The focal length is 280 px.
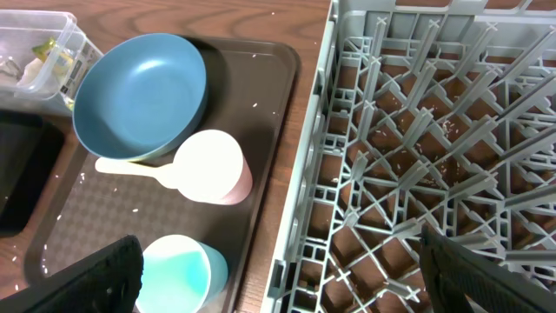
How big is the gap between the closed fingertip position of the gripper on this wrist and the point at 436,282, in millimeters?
49

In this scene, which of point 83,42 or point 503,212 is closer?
point 503,212

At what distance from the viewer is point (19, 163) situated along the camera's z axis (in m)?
0.438

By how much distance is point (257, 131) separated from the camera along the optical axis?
386 millimetres

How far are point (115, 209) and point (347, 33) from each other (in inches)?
15.67

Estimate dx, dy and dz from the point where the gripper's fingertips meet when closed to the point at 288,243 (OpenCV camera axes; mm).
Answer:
(12, 44, 154)

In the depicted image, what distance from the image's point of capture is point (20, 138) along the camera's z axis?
45.6 cm

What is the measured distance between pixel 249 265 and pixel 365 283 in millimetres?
129

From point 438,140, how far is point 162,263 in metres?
0.342

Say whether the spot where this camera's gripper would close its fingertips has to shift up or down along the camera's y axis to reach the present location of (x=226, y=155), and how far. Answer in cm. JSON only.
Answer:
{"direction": "up", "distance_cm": 3.5}

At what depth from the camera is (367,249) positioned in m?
0.301

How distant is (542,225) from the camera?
0.281m

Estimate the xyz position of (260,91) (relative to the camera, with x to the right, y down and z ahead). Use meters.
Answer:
(-0.022, -0.092, 0.408)

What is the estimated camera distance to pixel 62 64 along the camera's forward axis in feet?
1.284

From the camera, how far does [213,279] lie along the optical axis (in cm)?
27.7

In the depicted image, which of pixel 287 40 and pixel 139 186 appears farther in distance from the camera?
pixel 287 40

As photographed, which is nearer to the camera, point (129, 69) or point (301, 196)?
point (301, 196)

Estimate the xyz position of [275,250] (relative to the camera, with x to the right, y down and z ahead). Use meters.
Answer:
(0.000, 0.080, 0.236)

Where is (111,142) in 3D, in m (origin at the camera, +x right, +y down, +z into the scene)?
(-0.238, -0.019, 0.407)

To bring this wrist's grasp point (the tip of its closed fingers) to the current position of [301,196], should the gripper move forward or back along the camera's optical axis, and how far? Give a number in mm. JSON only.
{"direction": "forward", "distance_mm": 179}

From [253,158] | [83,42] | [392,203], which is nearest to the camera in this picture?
[392,203]

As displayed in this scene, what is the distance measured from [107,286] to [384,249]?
289mm

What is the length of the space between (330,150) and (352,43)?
0.160 m

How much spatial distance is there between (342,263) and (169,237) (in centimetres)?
18.4

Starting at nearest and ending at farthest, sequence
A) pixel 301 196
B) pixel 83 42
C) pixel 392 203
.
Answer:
1. pixel 301 196
2. pixel 392 203
3. pixel 83 42

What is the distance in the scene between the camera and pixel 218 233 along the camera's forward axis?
0.347m

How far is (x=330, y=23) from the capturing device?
30.7 cm
